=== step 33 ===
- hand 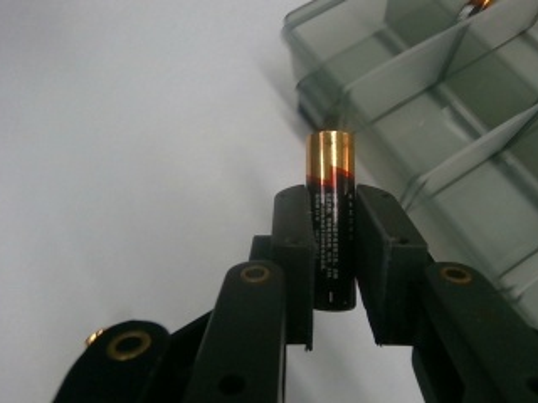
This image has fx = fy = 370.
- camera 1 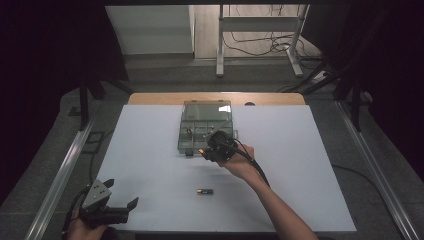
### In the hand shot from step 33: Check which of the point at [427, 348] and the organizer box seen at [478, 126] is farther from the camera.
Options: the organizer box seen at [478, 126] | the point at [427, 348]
the organizer box seen at [478, 126]

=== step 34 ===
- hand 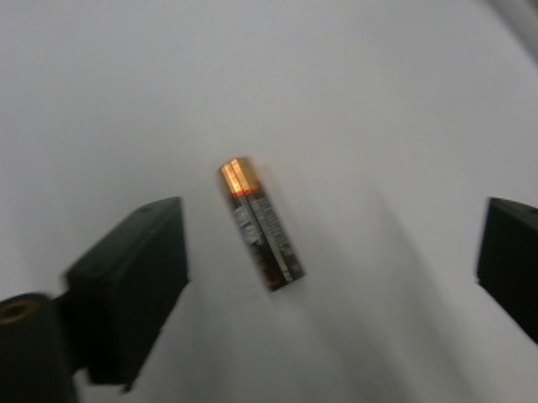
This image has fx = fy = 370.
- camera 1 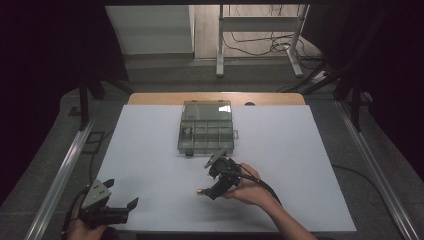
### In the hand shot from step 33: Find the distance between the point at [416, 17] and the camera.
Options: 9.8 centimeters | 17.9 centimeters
17.9 centimeters

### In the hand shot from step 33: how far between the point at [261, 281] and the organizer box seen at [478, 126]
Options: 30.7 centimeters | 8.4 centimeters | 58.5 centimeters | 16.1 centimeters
16.1 centimeters

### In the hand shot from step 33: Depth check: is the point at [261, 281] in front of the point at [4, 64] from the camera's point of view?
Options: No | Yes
Yes

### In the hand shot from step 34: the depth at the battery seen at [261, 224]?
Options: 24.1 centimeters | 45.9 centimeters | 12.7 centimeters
12.7 centimeters

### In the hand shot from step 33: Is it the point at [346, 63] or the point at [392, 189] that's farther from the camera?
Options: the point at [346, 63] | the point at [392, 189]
the point at [346, 63]

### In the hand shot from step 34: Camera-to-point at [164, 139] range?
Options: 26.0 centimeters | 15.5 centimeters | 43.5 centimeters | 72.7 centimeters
15.5 centimeters

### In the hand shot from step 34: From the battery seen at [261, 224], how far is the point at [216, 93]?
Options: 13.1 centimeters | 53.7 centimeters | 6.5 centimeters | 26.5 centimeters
6.5 centimeters

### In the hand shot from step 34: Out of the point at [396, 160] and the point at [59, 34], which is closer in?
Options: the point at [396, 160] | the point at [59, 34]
the point at [396, 160]

